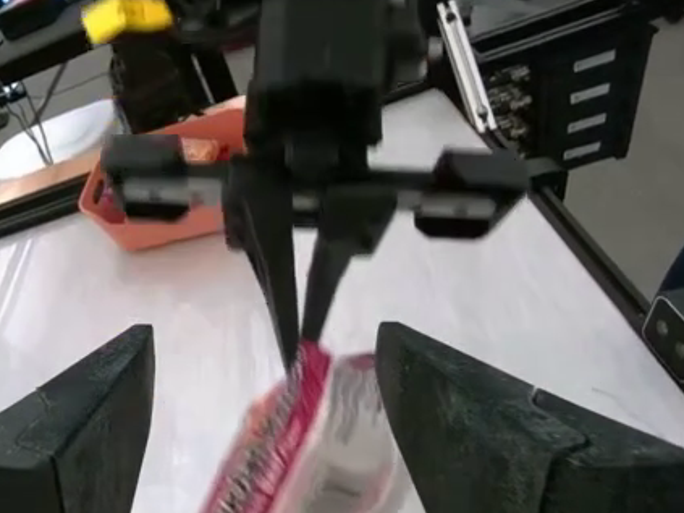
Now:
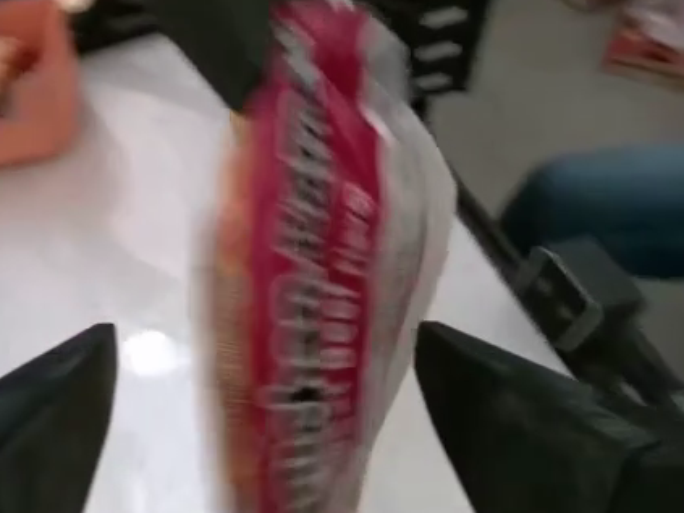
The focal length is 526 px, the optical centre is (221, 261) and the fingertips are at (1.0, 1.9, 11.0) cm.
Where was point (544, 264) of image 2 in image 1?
[661, 309]
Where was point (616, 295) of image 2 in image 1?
out of view
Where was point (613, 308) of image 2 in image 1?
out of view
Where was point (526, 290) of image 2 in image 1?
[649, 333]
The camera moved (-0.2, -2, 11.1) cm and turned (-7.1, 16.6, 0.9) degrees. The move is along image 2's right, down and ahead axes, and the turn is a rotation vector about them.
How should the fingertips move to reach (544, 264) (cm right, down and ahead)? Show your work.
Same point in image 1: (661, 309)
Lens distortion: small
Corrected for the turn = (661, 309) rotated by (7.1, -16.6, -0.9) degrees = (447, 236)
Disparity in x = 447 - 544 = -97 px
Pixels from centre = 447 - 221 = 226 px
Depth = (focal length * move right - pixels from centre * move ahead) / disparity = (526 * (-0.2) - 226 * 11.1) / (-97) = (-105.2 - 2508.6) / (-97) = -2613.8 / (-97) = 26.9 cm
Right of the camera ≈ 16.7 cm
Down from the camera ≈ 0.1 cm
From the fingertips = (right, down, depth) - fingertips = (16.7, 0.1, 26.9) - (1.0, 1.9, 11.0) = (15.7, -1.8, 15.9) cm
Between the fingers? no
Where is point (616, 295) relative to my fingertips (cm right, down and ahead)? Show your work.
Same point in image 1: out of view, so can't triangulate
Depth by eye ≈ 25.0 cm
Right of the camera ≈ 19.1 cm
Down from the camera ≈ 1.6 cm
From the fingertips = (right, down, depth) - fingertips = (19.1, 1.6, 25.0) - (1.0, 1.9, 11.0) = (18.1, -0.3, 14.0) cm
Between the fingers? no
